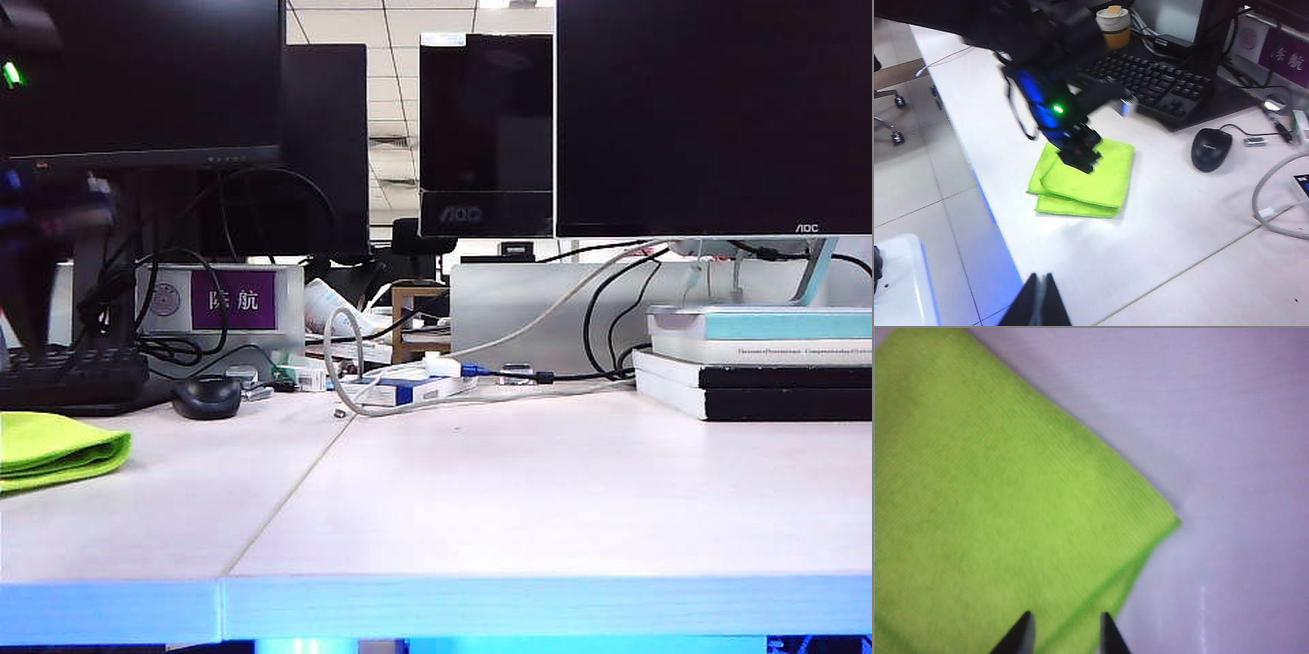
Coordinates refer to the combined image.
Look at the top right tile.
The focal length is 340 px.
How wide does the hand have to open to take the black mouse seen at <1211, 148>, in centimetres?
5.9 cm
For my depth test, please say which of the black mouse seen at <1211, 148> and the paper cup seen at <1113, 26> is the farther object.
the paper cup
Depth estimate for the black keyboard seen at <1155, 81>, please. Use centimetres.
73.4 cm
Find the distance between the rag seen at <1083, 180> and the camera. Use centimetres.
58.7 cm
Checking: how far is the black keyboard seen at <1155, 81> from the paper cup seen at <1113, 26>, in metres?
0.190 m
